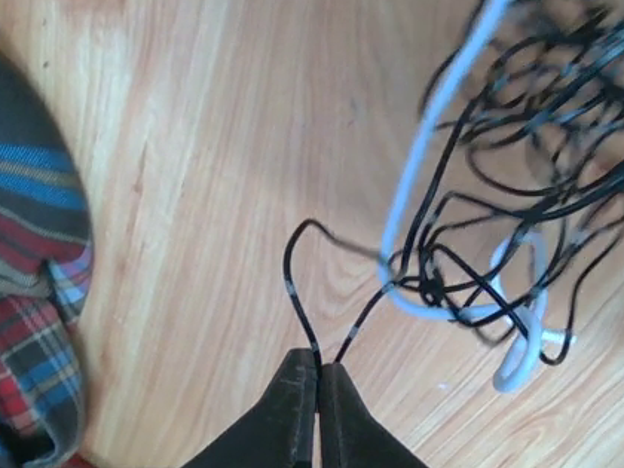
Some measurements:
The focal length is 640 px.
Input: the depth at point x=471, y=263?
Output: 20.1 cm
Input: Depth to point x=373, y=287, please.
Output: 21.9 cm
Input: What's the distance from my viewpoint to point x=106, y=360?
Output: 28.6 cm
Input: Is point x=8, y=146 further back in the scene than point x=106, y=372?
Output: no
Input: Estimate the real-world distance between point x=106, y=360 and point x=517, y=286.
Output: 18.4 cm
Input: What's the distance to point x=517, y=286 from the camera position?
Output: 19.9 cm
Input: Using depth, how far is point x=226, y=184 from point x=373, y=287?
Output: 6.1 cm
